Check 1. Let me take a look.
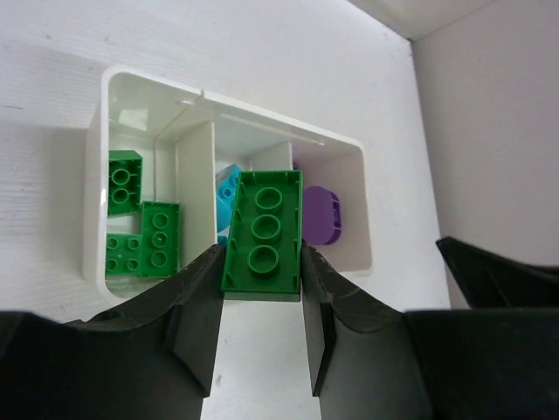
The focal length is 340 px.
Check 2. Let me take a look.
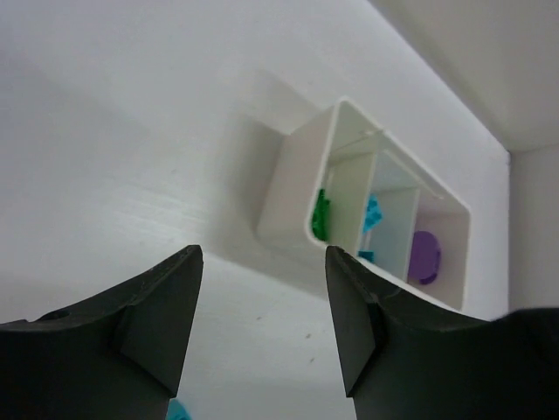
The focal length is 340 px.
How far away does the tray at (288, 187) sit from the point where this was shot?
around 31.6 centimeters

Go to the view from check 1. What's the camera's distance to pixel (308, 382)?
around 40.1 centimeters

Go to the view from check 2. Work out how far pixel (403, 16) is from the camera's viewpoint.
around 54.6 centimeters

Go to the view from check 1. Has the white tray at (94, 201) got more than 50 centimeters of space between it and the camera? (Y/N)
N

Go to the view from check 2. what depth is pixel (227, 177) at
around 33.1 centimeters

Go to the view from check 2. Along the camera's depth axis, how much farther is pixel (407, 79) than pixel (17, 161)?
around 32.4 centimeters

